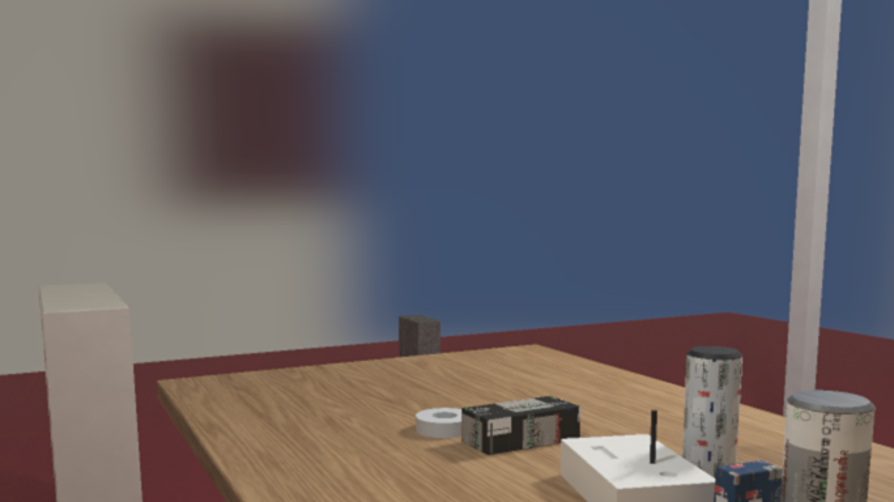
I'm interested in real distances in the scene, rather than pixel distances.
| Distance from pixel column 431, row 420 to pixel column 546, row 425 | 14.2 cm |
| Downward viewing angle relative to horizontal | 4 deg |
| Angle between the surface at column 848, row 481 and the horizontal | 90 deg |
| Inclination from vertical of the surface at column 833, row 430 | 0 deg |
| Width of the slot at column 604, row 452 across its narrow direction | 1.4 cm |
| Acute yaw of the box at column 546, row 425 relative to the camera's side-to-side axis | 28 deg |
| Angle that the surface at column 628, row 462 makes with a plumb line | 90 deg |
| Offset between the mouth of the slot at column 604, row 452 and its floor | 0.4 cm |
